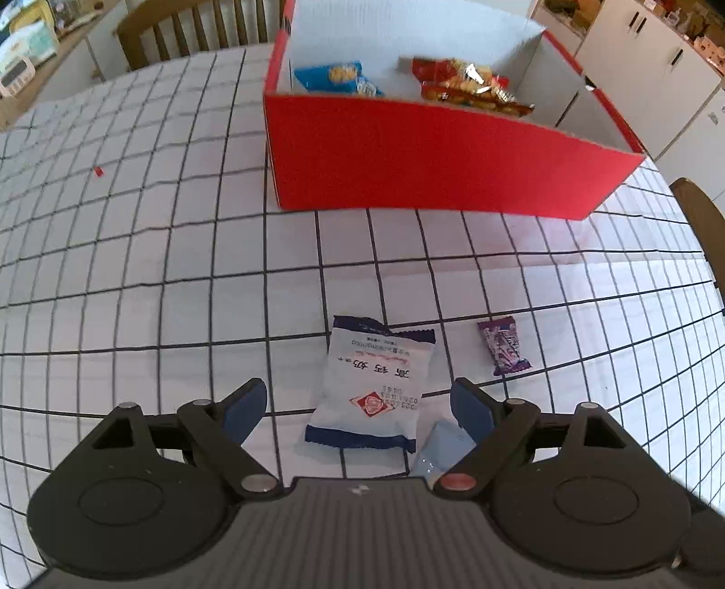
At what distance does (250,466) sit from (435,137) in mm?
183

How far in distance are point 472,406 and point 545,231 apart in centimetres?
22.3

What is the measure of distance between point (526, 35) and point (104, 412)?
0.532 m

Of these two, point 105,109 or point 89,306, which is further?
point 105,109

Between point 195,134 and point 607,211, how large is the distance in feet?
1.411

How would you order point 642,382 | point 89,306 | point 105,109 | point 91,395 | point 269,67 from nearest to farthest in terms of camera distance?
point 269,67 → point 91,395 → point 89,306 → point 642,382 → point 105,109

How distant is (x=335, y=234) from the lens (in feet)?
0.786

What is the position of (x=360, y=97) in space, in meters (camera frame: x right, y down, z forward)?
(0.001, -0.100, 0.145)

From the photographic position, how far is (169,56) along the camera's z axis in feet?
1.830

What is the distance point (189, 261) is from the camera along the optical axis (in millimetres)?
221

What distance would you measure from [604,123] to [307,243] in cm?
28.1

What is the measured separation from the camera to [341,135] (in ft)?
0.563

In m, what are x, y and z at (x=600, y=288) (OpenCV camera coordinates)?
(0.219, -0.012, 0.250)

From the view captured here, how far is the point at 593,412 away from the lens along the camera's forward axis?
0.255 feet

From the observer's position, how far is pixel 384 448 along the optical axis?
0.191m

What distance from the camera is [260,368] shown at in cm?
20.2

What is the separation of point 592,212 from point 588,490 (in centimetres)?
30.1

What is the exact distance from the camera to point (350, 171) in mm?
204

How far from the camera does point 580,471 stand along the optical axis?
0.054 meters

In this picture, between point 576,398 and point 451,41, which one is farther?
point 451,41

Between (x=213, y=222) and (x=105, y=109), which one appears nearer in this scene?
(x=213, y=222)

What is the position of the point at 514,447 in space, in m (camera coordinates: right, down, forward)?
(0.037, 0.034, 0.069)

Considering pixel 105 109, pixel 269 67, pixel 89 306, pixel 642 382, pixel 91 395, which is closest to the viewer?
pixel 269 67
